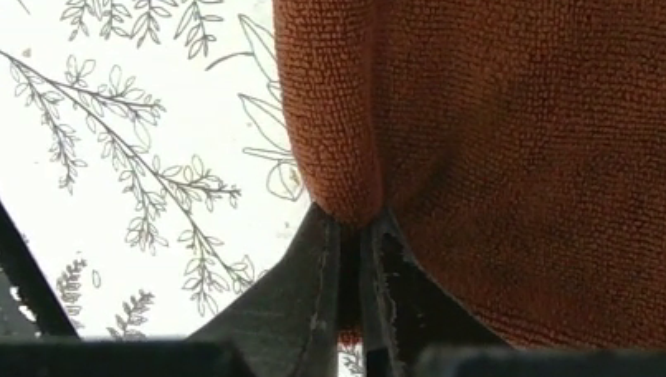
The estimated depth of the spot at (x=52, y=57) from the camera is 0.170 m.
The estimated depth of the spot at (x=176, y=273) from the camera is 0.180 m.
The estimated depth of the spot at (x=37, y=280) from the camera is 0.196 m.
